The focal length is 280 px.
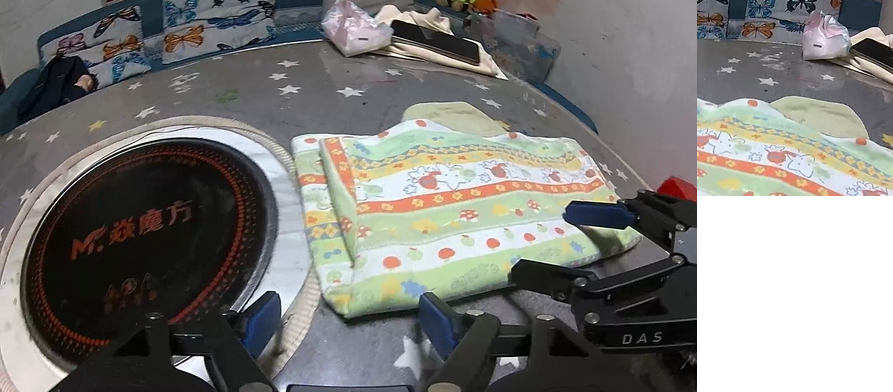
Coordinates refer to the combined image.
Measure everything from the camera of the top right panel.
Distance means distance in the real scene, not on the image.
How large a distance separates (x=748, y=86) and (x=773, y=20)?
57.14 inches

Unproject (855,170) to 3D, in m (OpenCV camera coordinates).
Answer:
(0.049, 0.056, 0.212)

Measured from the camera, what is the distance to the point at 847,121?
28.5 centimetres

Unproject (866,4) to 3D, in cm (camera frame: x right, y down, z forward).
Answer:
(50.9, -65.8, 181.1)

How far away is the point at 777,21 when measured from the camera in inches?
68.34

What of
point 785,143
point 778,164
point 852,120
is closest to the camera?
point 778,164

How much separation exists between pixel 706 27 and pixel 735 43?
1.244 metres

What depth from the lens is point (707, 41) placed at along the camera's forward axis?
22.15 inches

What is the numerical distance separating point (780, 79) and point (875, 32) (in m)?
0.298

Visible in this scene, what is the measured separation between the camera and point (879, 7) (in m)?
1.819

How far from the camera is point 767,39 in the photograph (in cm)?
171.1

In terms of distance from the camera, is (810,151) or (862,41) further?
(862,41)

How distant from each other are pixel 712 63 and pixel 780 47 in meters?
0.165

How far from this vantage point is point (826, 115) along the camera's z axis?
29.2 cm

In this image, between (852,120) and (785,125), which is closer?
(785,125)

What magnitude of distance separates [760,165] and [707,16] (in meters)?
1.731

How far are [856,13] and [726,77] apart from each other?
1622 millimetres

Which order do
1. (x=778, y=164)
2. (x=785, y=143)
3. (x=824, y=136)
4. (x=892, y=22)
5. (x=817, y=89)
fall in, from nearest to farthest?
(x=778, y=164) < (x=785, y=143) < (x=824, y=136) < (x=817, y=89) < (x=892, y=22)

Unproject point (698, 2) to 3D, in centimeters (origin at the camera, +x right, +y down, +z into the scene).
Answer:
(-61.1, -66.7, 171.1)

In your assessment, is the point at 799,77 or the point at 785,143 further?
the point at 799,77

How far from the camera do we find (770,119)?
251 mm

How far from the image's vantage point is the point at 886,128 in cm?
31.9

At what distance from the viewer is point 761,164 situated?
0.635 feet
